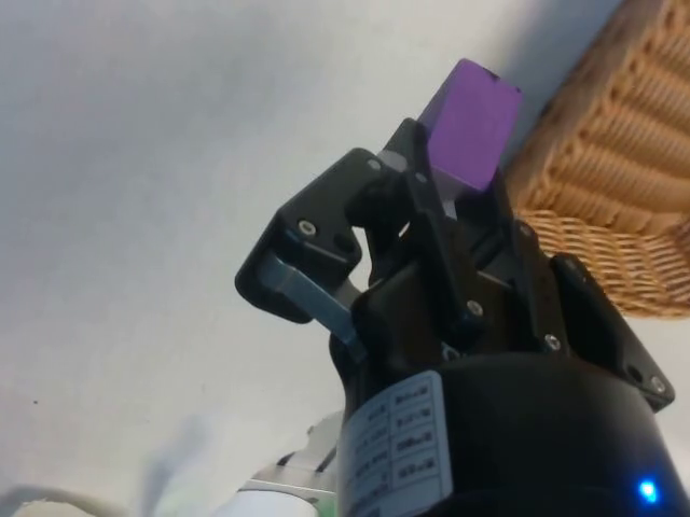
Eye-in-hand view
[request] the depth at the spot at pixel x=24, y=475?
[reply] About 22.9 inches
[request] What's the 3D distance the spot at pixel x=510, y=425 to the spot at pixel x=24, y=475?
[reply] About 23.1 inches
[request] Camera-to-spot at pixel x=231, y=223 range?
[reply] About 16.6 inches
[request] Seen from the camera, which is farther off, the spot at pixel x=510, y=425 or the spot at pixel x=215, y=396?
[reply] The spot at pixel x=215, y=396
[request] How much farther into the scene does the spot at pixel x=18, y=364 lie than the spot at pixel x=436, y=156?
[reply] About 11.1 inches
